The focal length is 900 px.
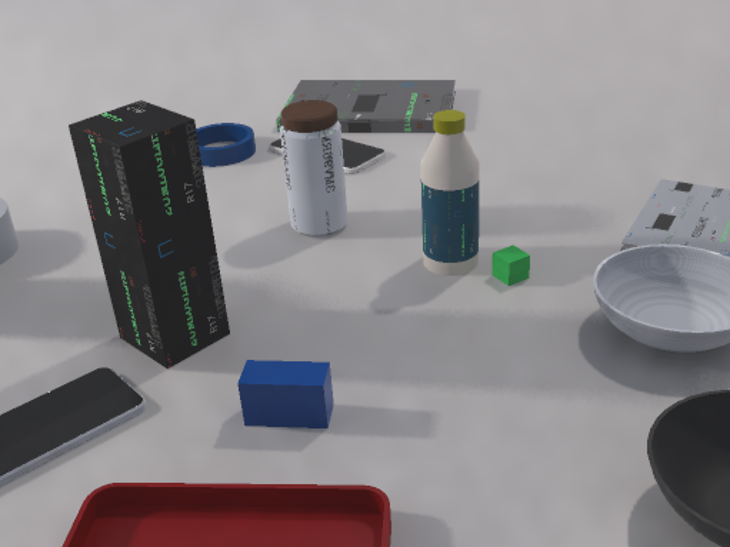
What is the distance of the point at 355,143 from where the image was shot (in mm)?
1199

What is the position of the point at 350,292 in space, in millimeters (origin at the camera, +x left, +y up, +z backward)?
(14, -18, -896)

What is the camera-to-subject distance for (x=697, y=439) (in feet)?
2.142

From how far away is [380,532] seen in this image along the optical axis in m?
0.619

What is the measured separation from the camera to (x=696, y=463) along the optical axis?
0.646 meters

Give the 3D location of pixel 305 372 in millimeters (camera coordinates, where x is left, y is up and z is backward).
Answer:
(48, -78, -715)

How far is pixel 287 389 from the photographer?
704 mm

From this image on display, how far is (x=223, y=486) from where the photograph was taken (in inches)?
25.23

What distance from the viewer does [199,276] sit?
2.602 feet

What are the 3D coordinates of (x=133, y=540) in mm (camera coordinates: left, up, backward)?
(161, -185, -627)

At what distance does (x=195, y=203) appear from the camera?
76.3cm

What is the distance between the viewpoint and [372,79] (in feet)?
4.734
